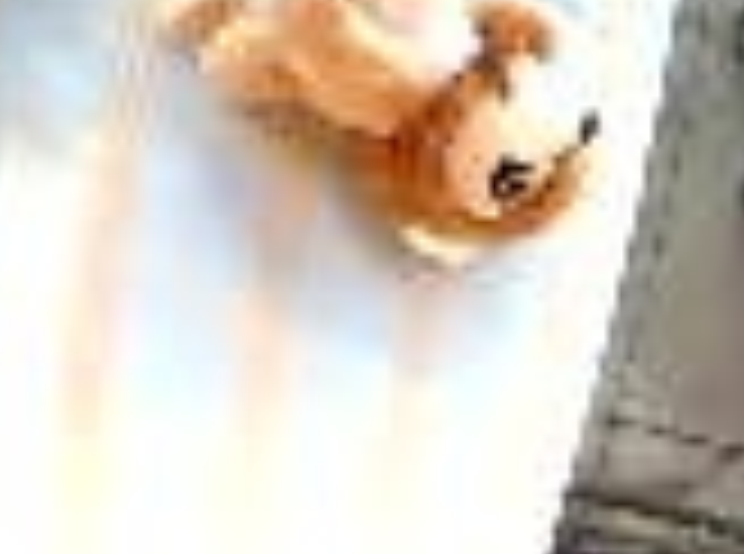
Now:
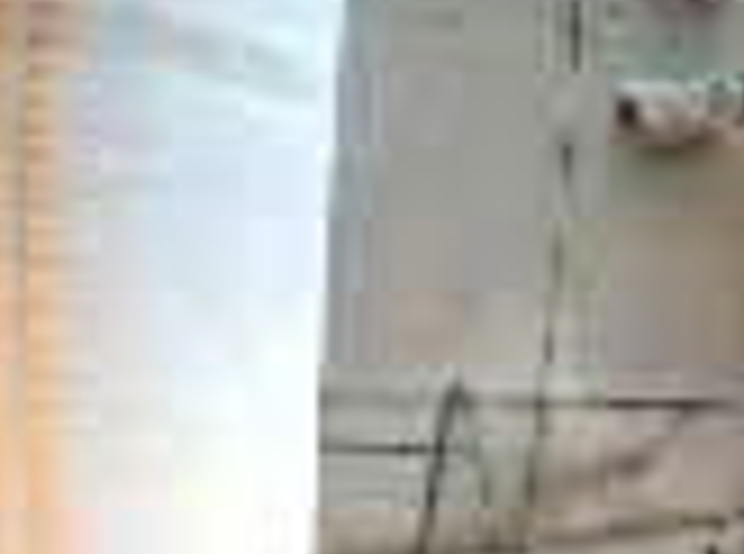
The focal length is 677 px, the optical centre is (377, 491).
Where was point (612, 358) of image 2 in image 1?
[679, 398]
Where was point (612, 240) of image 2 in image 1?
[702, 300]
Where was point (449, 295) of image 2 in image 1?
hidden
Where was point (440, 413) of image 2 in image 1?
hidden
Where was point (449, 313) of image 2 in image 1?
hidden
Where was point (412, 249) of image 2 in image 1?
hidden
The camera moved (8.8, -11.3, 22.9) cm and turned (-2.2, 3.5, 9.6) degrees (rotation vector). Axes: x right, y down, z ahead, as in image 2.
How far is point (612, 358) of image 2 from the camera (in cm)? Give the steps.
In image 1: (679, 398)
Lens distortion: too large to triangulate
Estimated depth ≈ 110.4 cm
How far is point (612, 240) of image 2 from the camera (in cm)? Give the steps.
In image 1: (702, 300)
Lens distortion: too large to triangulate
Estimated depth ≈ 103.6 cm
